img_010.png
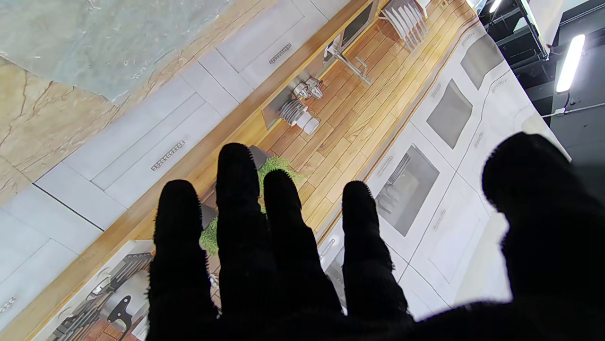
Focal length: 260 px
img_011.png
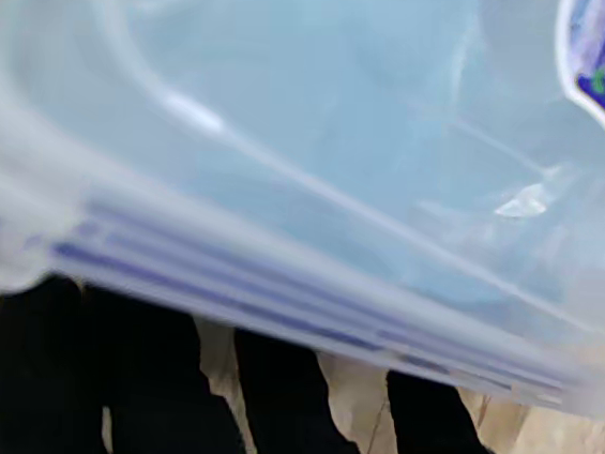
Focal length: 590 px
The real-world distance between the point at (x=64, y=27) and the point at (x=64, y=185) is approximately 3.1 centimetres.
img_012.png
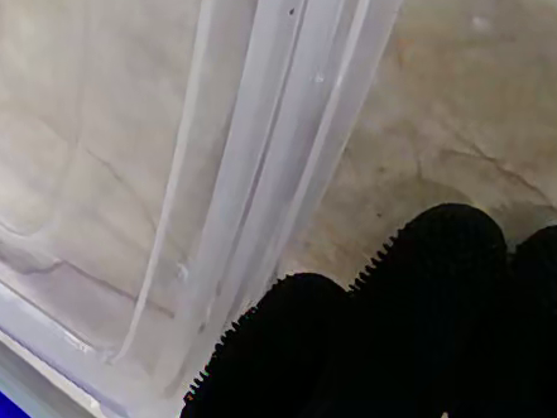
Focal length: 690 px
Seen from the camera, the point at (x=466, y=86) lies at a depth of 10.8 centimetres.
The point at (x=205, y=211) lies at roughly 14.3 centimetres from the camera.
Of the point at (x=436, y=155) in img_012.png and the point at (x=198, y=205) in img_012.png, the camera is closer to the point at (x=436, y=155) in img_012.png.
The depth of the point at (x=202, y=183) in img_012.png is 14.0 centimetres.
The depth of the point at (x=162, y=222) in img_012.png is 15.0 centimetres.
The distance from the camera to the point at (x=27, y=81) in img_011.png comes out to 12.4 centimetres.
